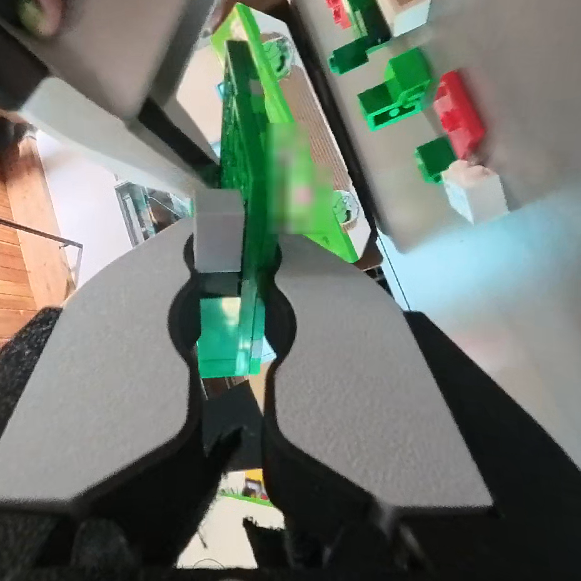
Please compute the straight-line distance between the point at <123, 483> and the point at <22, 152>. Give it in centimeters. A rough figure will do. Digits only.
527
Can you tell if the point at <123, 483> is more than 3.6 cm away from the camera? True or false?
true
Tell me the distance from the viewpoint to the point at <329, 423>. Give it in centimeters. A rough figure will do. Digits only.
8
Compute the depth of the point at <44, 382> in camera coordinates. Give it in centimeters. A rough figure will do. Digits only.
8
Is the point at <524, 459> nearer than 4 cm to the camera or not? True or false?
false
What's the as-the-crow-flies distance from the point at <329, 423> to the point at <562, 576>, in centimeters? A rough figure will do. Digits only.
3
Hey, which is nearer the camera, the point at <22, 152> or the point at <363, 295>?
point at <363, 295>
